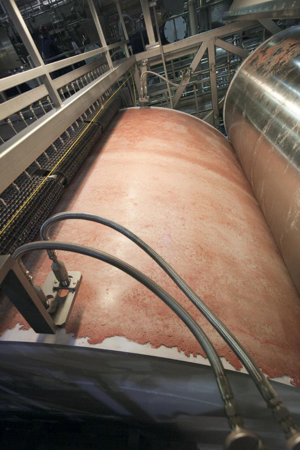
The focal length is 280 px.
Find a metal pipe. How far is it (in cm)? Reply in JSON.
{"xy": [169, 302], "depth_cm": 80.2}
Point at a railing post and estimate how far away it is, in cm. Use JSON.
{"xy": [213, 82], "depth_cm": 262.9}
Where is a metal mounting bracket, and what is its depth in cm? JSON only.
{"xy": [61, 297], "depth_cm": 96.3}
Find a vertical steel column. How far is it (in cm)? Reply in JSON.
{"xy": [162, 57], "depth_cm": 252.7}
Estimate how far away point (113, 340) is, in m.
0.91
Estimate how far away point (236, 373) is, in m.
0.89
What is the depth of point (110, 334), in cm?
91.5
